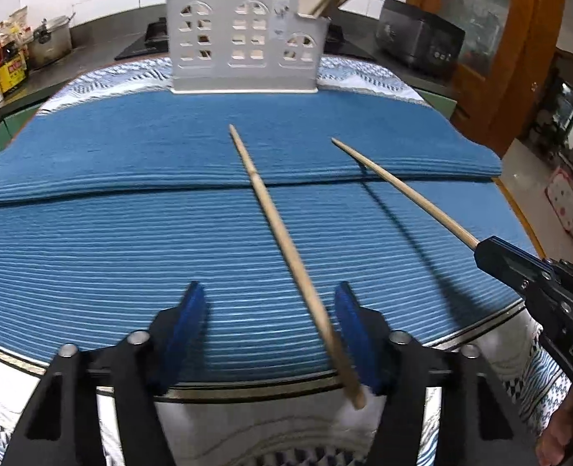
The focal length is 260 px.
camera-to-point at (149, 29) minus camera-to-point at (276, 316)?
A) 15 inches
B) 7 inches
A) 15 inches

Tell me the distance from the viewpoint to the point at (145, 55).
A) 18 inches
B) 31 inches
A) 18 inches

Can you see whether the point at (176, 397) or the point at (377, 204) is farther from the camera?
A) the point at (176, 397)
B) the point at (377, 204)
B) the point at (377, 204)

